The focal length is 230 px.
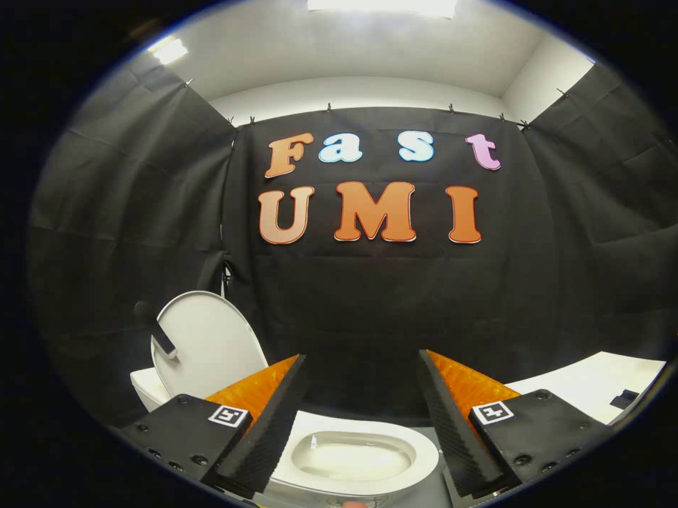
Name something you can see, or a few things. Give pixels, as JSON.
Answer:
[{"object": "white ledge", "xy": [605, 379]}]

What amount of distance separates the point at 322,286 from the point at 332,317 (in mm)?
189

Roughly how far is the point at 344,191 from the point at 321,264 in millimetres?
448

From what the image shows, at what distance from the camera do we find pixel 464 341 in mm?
975

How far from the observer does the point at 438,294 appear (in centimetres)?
103.5

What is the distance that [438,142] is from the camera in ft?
3.656

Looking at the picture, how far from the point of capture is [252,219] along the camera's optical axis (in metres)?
1.347

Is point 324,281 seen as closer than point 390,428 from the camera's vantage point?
No

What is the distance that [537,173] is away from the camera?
37.69 inches

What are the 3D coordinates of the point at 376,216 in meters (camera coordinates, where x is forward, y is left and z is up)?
(1.127, -0.181, 0.211)

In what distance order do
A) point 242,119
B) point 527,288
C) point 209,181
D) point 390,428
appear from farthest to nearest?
point 242,119 > point 209,181 > point 527,288 > point 390,428

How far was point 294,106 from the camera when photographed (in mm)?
1470

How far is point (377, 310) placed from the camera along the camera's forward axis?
1.096 m

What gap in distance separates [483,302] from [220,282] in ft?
4.888

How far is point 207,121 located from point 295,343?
1717 mm

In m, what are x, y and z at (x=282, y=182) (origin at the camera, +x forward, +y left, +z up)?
(1.305, 0.339, 0.483)

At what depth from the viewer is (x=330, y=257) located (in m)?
1.182
